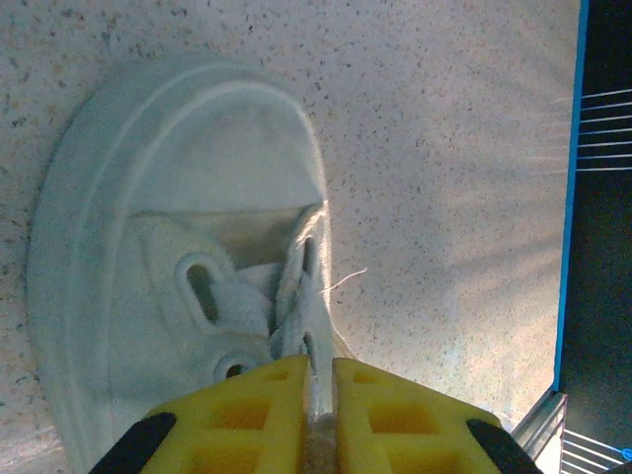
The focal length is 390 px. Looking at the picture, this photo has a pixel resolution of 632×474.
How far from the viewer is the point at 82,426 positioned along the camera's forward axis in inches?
4.21

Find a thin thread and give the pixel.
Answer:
[345,278]

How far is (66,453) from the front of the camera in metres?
0.128

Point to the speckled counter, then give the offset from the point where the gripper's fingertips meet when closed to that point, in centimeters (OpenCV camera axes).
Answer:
(444, 148), offset (9.8, -10.2, 20.1)

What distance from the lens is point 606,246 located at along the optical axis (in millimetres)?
574

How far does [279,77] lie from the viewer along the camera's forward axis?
7.13 inches

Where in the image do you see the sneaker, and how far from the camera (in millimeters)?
(148,247), 102 millimeters

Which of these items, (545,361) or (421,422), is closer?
(421,422)

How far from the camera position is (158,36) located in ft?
0.466

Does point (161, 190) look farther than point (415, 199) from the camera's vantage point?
No

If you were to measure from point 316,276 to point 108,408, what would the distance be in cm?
7.0

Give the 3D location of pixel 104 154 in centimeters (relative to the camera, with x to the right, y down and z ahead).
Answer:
(-5.7, -2.2, 10.2)

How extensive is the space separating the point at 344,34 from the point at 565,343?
63.5 centimetres

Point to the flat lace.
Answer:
[297,286]

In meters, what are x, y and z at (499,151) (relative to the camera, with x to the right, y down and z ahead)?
(0.175, -0.081, 0.366)

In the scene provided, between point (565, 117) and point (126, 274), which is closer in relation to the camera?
point (126, 274)

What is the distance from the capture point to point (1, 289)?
117 millimetres

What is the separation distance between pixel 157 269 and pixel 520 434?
565mm

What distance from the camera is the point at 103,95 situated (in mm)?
122

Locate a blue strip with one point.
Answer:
[570, 197]

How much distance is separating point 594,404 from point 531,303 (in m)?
0.278

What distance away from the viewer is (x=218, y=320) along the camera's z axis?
0.356 feet
